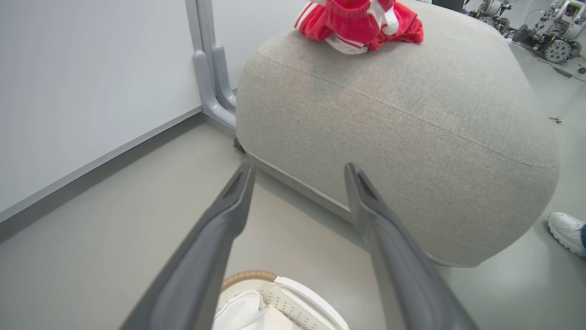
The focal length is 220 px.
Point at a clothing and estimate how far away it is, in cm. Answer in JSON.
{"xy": [359, 24], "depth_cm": 32.8}
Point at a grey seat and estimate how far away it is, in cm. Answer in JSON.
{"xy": [414, 110], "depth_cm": 31.6}
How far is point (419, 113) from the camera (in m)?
0.31
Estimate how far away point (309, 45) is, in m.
0.40
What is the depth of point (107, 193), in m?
0.52
